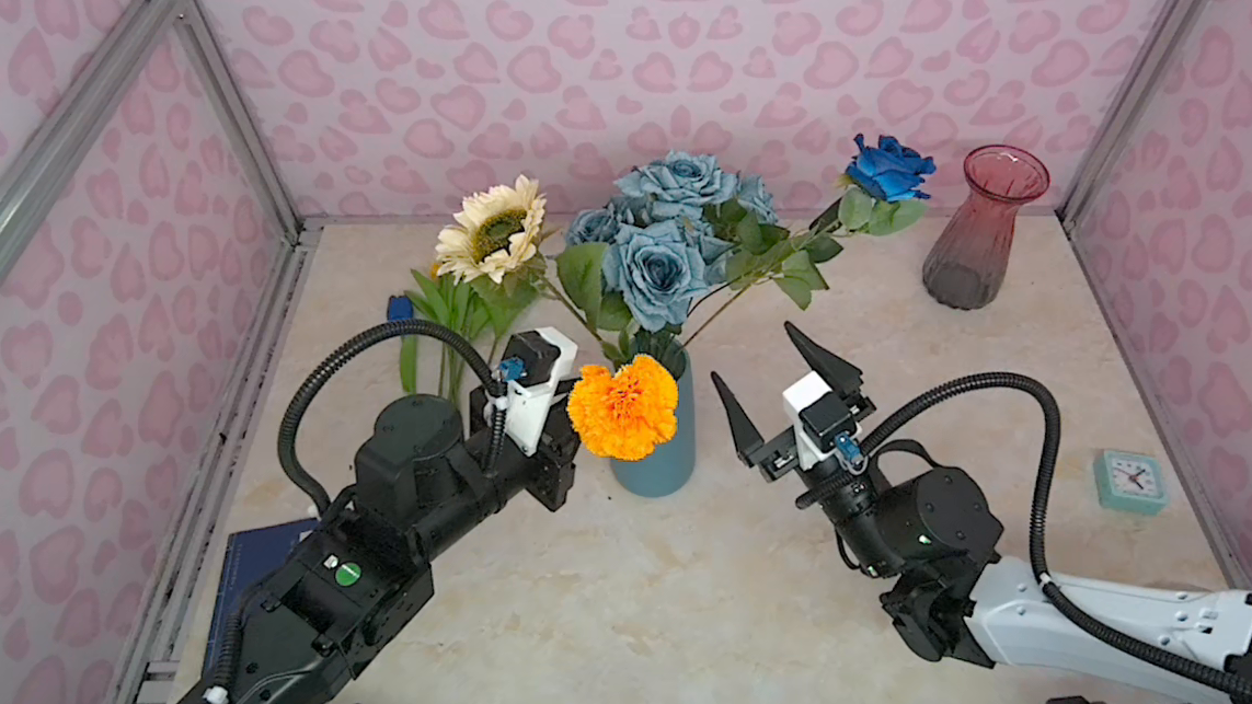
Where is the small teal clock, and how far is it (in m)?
(1133, 482), 0.933 m
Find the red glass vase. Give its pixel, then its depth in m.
(966, 266), 1.070 m
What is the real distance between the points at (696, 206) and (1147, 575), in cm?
66.7
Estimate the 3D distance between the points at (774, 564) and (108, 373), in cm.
74.1
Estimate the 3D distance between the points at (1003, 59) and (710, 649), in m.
0.811
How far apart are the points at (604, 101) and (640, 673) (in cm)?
70.5
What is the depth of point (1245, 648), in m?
0.457
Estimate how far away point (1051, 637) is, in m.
0.553
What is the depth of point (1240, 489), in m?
0.954
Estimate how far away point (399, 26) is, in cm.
101.6
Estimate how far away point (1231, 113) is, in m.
0.957
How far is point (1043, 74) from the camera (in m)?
1.087
